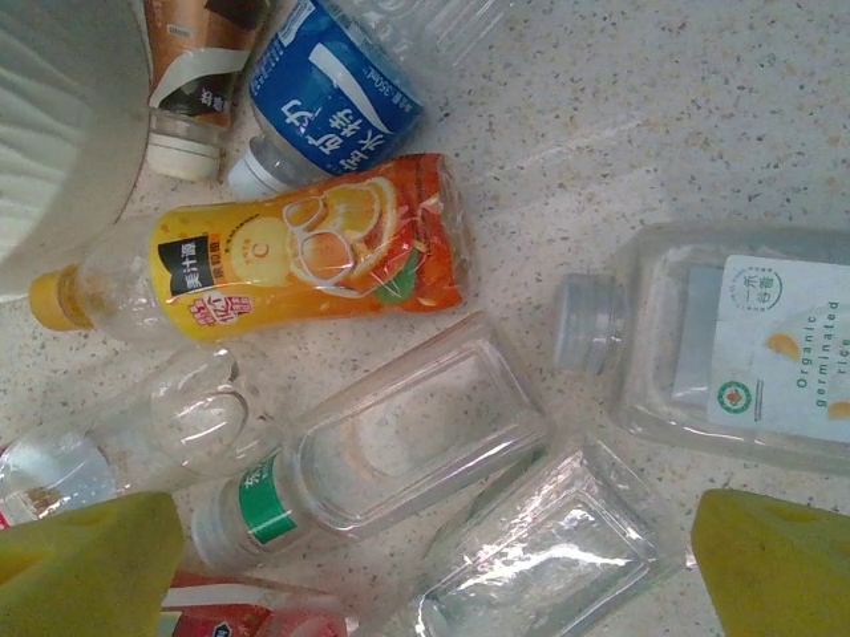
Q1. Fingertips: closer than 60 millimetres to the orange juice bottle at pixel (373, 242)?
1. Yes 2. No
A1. 2

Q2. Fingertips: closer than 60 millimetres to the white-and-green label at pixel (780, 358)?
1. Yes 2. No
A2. 2

